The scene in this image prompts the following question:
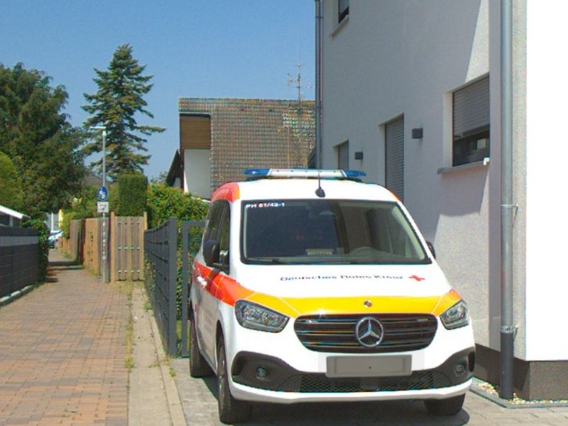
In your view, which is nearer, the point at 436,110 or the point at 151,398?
the point at 151,398

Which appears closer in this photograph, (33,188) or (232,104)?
(33,188)

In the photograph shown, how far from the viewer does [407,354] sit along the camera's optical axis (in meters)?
7.68

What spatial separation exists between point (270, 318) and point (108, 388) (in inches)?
121

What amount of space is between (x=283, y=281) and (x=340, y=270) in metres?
0.43

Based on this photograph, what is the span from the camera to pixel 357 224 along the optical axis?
33.2ft

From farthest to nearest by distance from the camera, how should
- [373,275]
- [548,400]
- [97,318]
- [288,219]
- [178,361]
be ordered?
1. [97,318]
2. [178,361]
3. [288,219]
4. [548,400]
5. [373,275]

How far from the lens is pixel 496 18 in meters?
10.1

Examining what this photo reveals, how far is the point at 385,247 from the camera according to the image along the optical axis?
10.0m

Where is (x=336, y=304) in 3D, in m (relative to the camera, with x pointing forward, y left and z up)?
(7.61, -0.35, -0.58)

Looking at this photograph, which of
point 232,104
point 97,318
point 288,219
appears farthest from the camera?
point 232,104

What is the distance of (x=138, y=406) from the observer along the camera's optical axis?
30.6 ft

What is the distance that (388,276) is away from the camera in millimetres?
8013

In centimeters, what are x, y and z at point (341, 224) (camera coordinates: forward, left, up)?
(1007, -51, -10)

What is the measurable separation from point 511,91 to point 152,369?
4969 mm

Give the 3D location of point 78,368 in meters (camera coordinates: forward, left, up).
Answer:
(11.96, 2.12, -1.54)

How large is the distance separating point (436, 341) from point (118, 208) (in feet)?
111

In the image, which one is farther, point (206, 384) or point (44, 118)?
point (44, 118)

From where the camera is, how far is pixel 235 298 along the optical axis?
8.08 m

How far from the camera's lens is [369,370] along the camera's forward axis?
7527mm

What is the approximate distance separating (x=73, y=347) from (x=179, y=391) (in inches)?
195

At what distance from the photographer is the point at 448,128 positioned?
11.9 metres

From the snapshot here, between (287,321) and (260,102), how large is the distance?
177 feet
